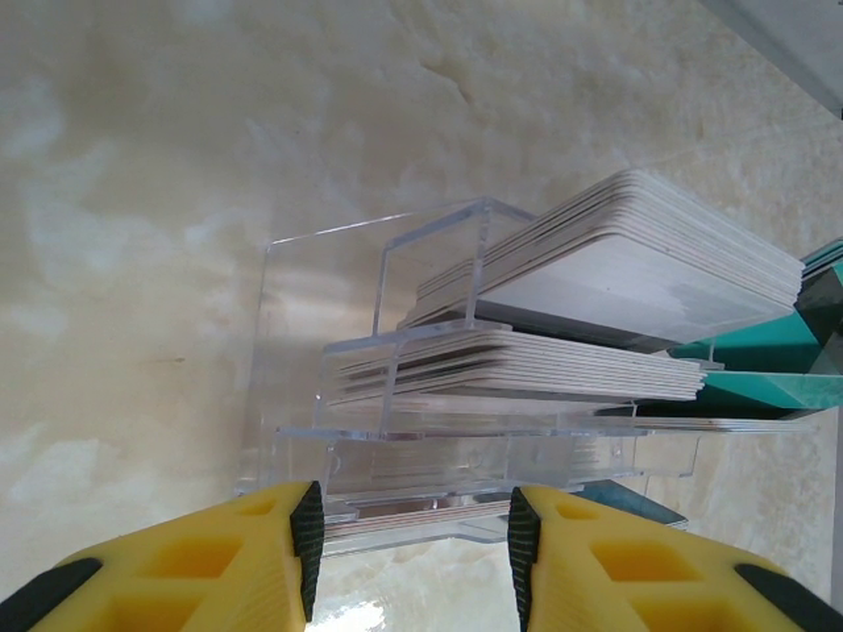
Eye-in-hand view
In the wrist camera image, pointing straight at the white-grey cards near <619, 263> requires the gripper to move up.
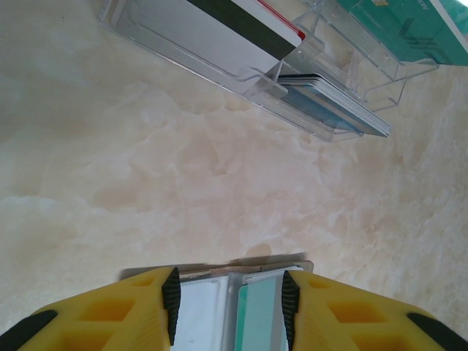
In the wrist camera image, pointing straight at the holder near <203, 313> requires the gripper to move down.
